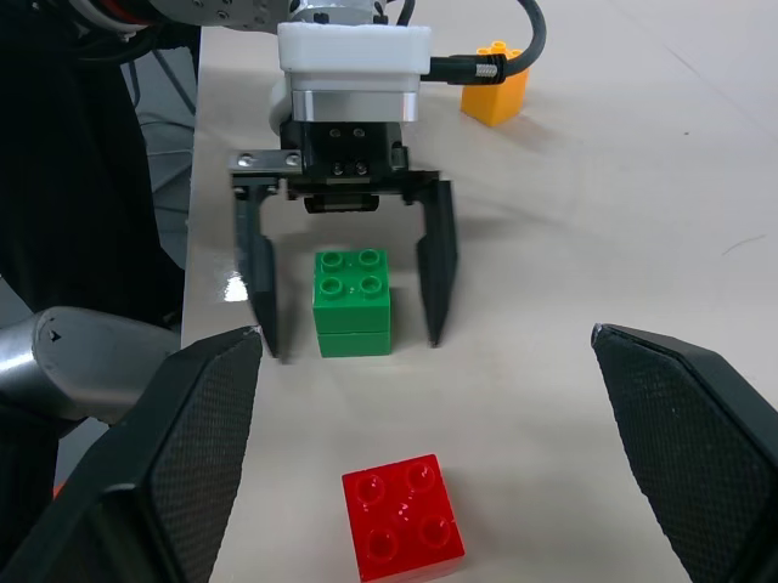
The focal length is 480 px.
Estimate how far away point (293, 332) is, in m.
0.218
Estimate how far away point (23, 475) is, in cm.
30.0
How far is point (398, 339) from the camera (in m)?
0.216
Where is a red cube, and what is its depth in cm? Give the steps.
Location: (402, 519)
Edges: (351, 534), (452, 511)
Size in the image = √((452 − 351)² + (534 − 511)²) = 104 px
True size ≈ 2.9 cm
Distance = focal length × true size / size in the image = 480 × 2.9 / 104 = 13.4 cm
